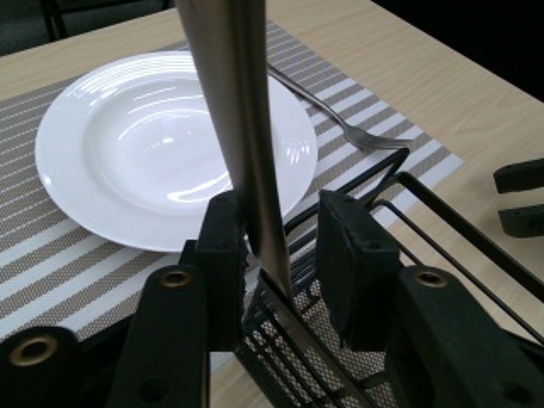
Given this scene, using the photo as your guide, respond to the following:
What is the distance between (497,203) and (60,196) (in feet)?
1.172

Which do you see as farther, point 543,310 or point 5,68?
point 5,68

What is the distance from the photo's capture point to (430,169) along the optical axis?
0.354 metres

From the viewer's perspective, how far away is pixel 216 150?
31.4cm

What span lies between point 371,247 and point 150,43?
40.8 centimetres

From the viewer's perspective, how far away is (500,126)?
40.9 centimetres

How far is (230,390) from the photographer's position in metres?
0.217

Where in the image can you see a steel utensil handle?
(235, 119)

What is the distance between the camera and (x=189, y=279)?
0.225 ft

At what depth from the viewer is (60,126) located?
27.0 cm

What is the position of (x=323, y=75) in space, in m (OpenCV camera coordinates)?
(0.057, -0.143, 0.414)

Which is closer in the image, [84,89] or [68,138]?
[68,138]

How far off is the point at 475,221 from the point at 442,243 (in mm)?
44

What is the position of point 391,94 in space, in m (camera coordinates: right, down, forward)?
(0.131, -0.121, 0.413)

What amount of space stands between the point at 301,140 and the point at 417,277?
238mm

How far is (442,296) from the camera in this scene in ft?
0.221

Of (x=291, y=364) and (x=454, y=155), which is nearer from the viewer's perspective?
(x=291, y=364)

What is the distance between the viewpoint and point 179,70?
0.334 m
